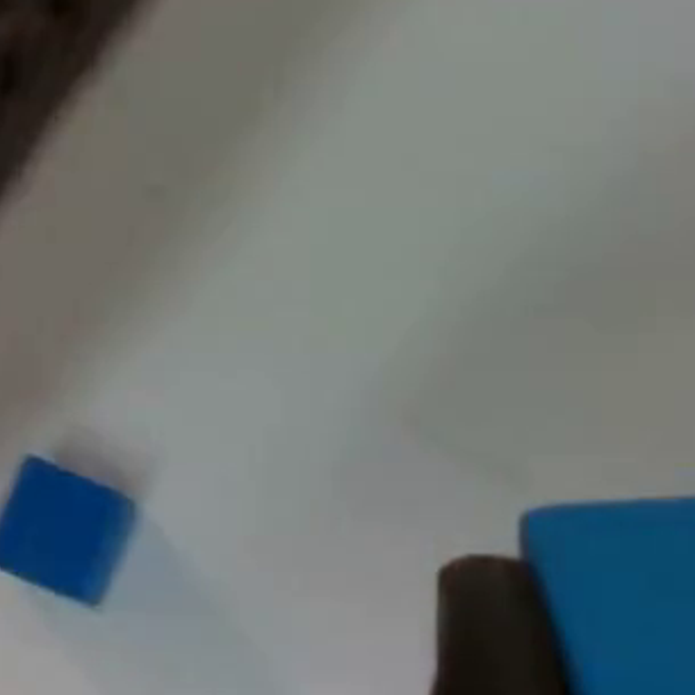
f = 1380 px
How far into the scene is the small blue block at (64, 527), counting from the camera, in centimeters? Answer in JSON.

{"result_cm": 35.0}

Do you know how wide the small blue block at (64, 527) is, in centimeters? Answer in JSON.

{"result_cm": 3.3}

